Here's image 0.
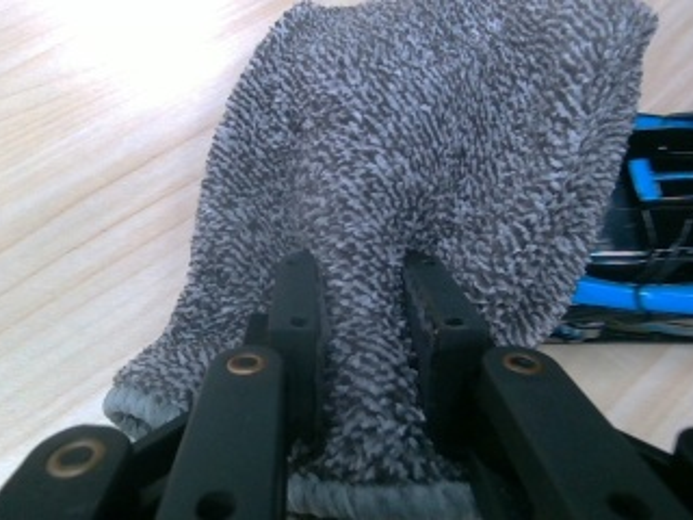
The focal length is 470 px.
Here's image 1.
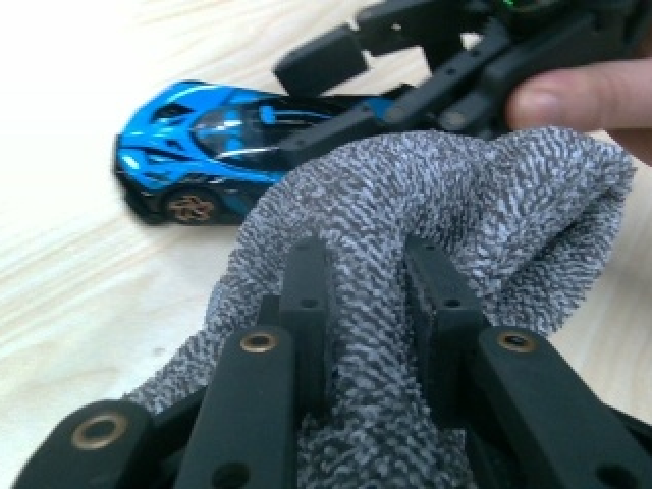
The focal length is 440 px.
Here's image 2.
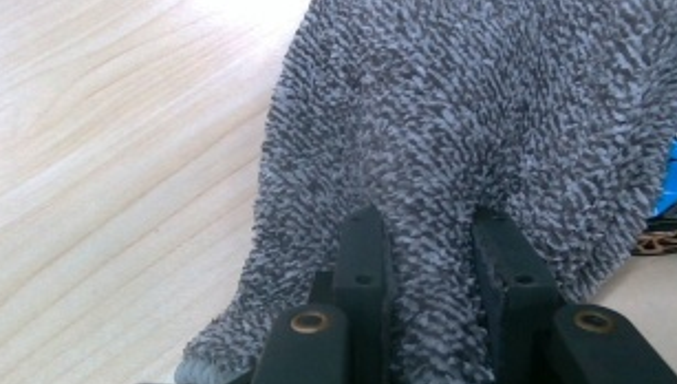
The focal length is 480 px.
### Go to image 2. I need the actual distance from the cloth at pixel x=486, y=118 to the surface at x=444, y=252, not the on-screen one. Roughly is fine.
3 centimetres

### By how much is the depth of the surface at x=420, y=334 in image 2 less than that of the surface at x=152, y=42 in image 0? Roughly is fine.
8 centimetres

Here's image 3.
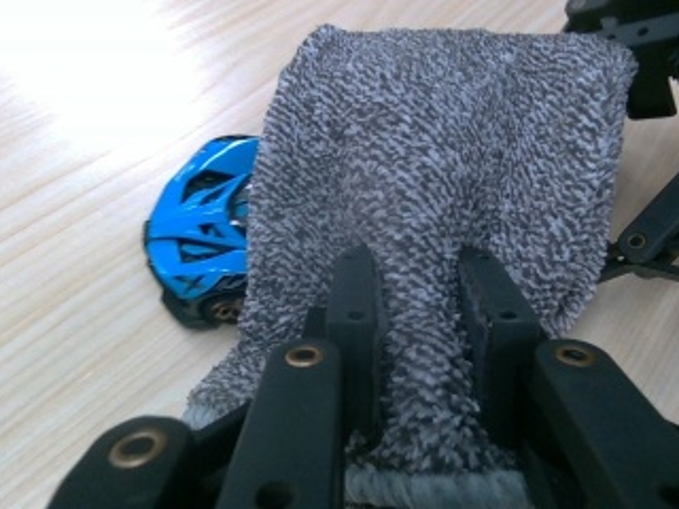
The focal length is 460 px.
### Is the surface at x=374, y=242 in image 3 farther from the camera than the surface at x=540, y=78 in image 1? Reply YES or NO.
NO

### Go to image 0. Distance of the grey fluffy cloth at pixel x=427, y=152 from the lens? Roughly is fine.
10 centimetres

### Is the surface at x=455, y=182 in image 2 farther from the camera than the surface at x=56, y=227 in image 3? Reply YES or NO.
NO

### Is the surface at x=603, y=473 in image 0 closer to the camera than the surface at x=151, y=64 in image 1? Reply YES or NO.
YES

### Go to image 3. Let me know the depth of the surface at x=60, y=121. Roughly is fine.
21 centimetres

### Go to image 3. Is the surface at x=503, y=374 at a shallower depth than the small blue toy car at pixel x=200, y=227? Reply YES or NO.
YES

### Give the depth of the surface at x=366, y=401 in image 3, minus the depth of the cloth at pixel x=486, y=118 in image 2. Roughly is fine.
-2 centimetres

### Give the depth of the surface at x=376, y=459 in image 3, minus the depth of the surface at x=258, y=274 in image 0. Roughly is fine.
-3 centimetres

